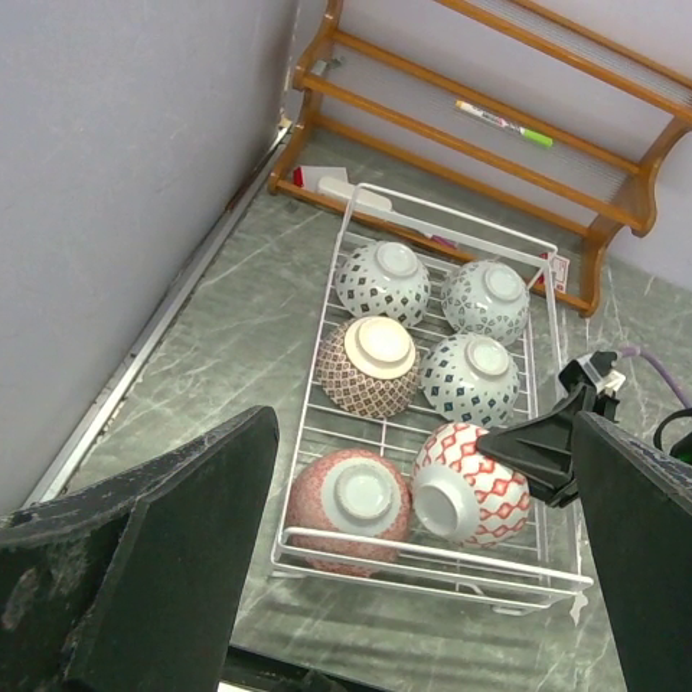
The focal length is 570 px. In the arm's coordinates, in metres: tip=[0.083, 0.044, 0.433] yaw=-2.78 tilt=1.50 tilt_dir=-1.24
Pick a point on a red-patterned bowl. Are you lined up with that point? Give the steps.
Red-patterned bowl: pixel (351, 490)
Where the gripper would land if it went straight down: (263, 646)
Gap right in the image ≈ 0.043 m
Gap up in the image ≈ 0.109 m
Image right, in the arm's axes = (cos(yaw), sin(yaw)) = (cos(-2.78), sin(-2.78)) = (-0.935, -0.354)
Image up, in the arm's axes = (-sin(yaw), cos(yaw)) = (0.354, -0.935)
Move = gap right × image right + gap up × image up = 0.043 × (-0.935, -0.354) + 0.109 × (0.354, -0.935) = (-0.002, -0.117) m
New position = tip + move = (0.083, 0.044) + (-0.002, -0.117) = (0.081, -0.073) m
Length of the move = √((-0.002)² + (-0.117)²) = 0.117 m
Lined up (within 0.02 m)? 0.117 ≥ 0.02, so no
